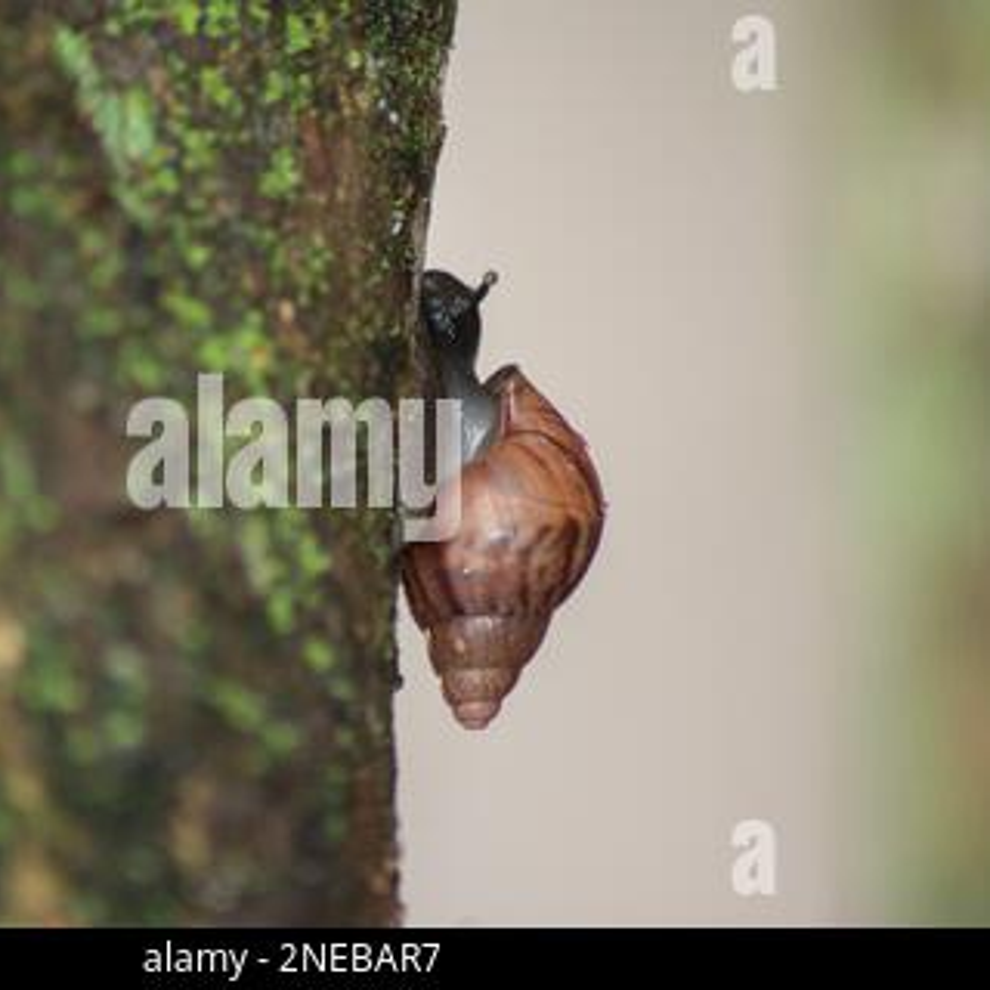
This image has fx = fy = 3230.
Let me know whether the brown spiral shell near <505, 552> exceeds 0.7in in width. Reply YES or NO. YES.
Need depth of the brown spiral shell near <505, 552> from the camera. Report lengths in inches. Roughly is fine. 24
